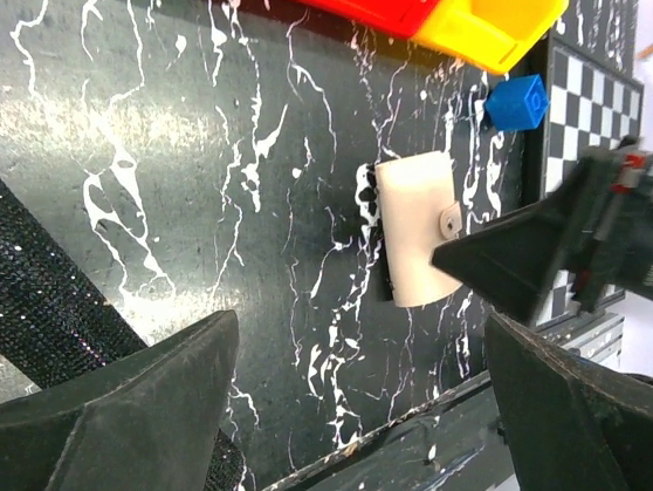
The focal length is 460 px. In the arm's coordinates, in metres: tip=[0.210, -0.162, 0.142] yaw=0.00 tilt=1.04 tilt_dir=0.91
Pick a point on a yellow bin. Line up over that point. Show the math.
Yellow bin: pixel (503, 12)
Where the gripper would land: (184, 280)
Error right in the image ~ 0.247 m
Error up in the image ~ 0.195 m
Image right, in the arm's axes = (cos(yaw), sin(yaw)) = (cos(0.00), sin(0.00)) = (1.000, 0.000)
Image up, in the arm's axes = (-sin(yaw), cos(yaw)) = (0.000, 1.000)
Move = error right * image right + error up * image up = 0.247 * (1.000, 0.000) + 0.195 * (0.000, 1.000) = (0.247, 0.195) m
Target = tip + move = (0.210, -0.162) + (0.247, 0.195) = (0.457, 0.033) m
Length of the move = sqrt(0.247**2 + 0.195**2) = 0.315 m
Lined up already (within 0.02 m)? 0.315 >= 0.02, so no
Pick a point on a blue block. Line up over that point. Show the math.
Blue block: pixel (516, 106)
Where the gripper would land: (184, 280)
Error right in the image ~ 0.275 m
Error up in the image ~ 0.127 m
Image right, in the arm's axes = (cos(yaw), sin(yaw)) = (cos(0.00), sin(0.00)) = (1.000, 0.000)
Image up, in the arm's axes = (-sin(yaw), cos(yaw)) = (0.000, 1.000)
Move = error right * image right + error up * image up = 0.275 * (1.000, 0.000) + 0.127 * (0.000, 1.000) = (0.275, 0.127) m
Target = tip + move = (0.210, -0.162) + (0.275, 0.127) = (0.485, -0.035) m
Length of the move = sqrt(0.275**2 + 0.127**2) = 0.303 m
Lined up already (within 0.02 m)? 0.303 >= 0.02, so no
